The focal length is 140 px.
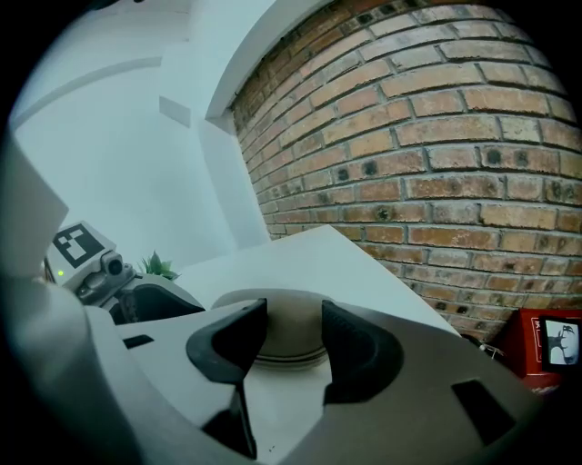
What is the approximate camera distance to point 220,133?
1.948 ft

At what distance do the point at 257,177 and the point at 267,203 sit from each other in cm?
14.4

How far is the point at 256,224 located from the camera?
30.16 inches

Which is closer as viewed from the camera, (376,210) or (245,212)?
(376,210)

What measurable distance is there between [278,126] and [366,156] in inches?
13.57

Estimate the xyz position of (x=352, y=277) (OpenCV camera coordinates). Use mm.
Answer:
(94, 70, 199)

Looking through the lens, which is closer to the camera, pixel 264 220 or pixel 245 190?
pixel 245 190

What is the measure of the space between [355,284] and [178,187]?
79.7 centimetres

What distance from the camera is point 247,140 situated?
59.4cm

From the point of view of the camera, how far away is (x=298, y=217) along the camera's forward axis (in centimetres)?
56.0

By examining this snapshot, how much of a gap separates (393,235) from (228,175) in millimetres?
754

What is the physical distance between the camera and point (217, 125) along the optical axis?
1.892 ft

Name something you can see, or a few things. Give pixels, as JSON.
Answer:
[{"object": "case", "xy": [291, 313]}]

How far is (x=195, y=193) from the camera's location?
584 mm

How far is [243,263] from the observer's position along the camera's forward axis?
368 mm

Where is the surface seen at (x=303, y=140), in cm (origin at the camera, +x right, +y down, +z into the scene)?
(3.5, -30.1, 39.7)

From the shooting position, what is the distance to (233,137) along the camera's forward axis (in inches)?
24.99

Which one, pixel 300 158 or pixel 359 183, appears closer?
pixel 359 183
